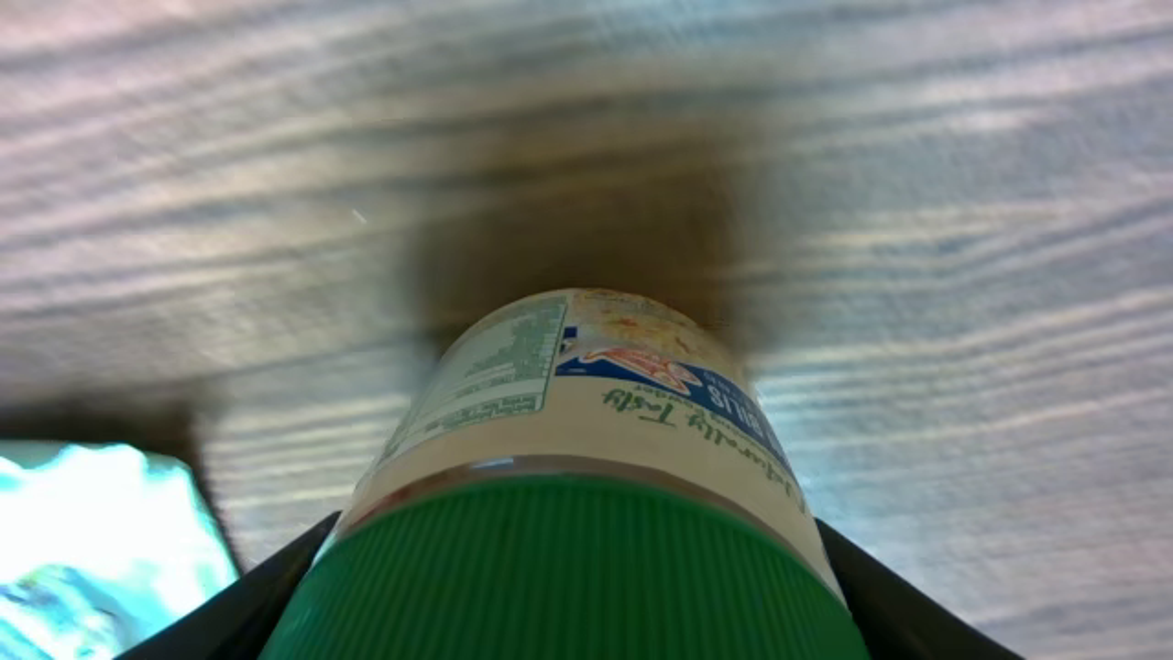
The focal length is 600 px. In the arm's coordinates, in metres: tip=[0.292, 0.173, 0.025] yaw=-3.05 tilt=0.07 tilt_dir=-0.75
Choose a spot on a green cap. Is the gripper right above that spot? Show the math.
Green cap: at (543, 567)
Going straight down, the gripper lands at: (589, 433)
Error right in the image: about -0.002 m
Error up in the image: about 0.026 m (as if seen from straight overhead; perspective puts the point's pixel below the landing spot)
Image right, in the arm's axes = (cos(yaw), sin(yaw)) = (cos(-3.05), sin(-3.05)) = (-0.996, -0.091)
Image up, in the arm's axes = (-sin(yaw), cos(yaw)) = (0.091, -0.996)
Move = error right * image right + error up * image up = -0.002 * (-0.996, -0.091) + 0.026 * (0.091, -0.996) = (0.004, -0.026) m
Target = tip + move = (0.292, 0.173) + (0.004, -0.026) = (0.296, 0.147) m
Distance to move = sqrt(0.004^2 + (-0.026)^2) = 0.026 m
Lined up (within 0.02 m)? 0.026 >= 0.02, so no
